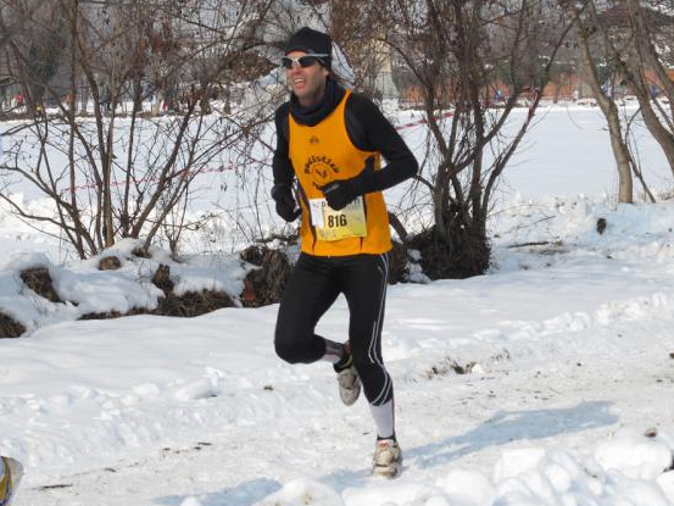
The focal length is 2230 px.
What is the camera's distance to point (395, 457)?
9.83m

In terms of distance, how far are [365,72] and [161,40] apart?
215 centimetres

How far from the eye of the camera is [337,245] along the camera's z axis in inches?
384

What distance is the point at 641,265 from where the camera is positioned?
2193 centimetres

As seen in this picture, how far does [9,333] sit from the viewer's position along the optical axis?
16.0 metres

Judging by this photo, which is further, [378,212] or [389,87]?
[389,87]

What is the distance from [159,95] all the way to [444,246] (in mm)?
3942

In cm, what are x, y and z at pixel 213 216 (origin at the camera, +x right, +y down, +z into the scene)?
(-112, -33, 2033)

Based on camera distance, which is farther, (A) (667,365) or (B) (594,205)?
(B) (594,205)

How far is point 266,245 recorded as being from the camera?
2019 centimetres

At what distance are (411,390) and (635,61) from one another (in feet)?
55.8

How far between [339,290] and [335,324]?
6728 mm

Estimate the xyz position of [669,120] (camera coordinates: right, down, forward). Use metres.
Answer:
(4.40, -1.76, 29.50)

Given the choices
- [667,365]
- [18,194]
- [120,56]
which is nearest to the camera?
[667,365]

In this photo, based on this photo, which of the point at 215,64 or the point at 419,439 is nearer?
the point at 419,439

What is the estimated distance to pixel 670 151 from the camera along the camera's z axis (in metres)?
29.3

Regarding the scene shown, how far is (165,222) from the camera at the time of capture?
20.2m

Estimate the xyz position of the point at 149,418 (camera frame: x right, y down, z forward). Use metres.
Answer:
(-0.99, 0.87, 11.75)

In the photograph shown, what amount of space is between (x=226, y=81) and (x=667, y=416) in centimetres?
850

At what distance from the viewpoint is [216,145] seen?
1960 cm

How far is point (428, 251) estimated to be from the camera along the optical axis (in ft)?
72.0

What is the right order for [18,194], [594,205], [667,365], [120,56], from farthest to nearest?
[18,194]
[594,205]
[120,56]
[667,365]

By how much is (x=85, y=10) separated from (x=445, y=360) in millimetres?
5547
